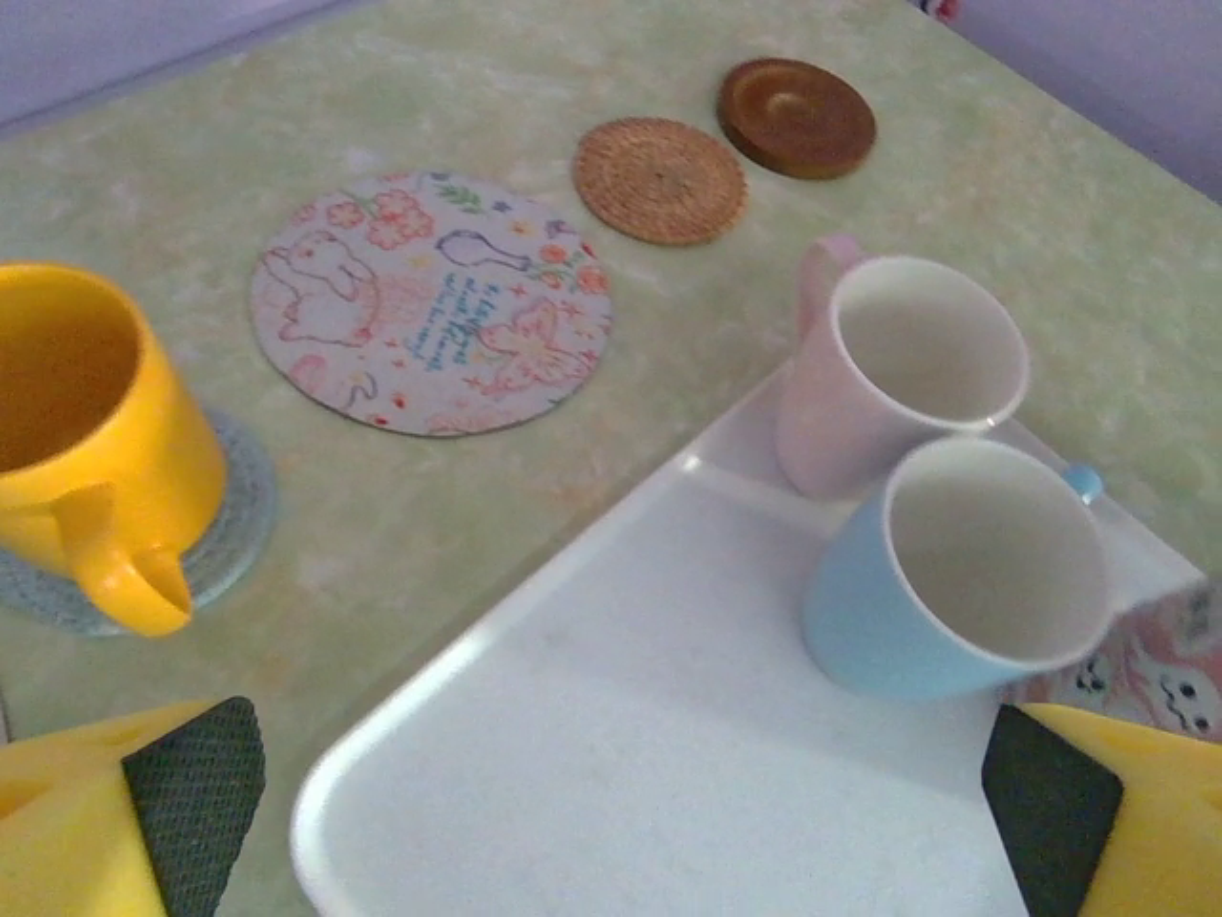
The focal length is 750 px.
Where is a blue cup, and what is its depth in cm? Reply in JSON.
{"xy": [961, 583], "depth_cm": 31.5}
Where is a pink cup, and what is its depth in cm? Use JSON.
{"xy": [913, 358], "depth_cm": 33.5}
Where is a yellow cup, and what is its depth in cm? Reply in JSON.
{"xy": [111, 459], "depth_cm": 22.9}
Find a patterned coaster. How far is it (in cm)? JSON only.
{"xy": [430, 304], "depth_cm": 38.8}
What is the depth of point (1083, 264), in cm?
48.7
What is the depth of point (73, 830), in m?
0.067
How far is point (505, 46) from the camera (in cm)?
49.9
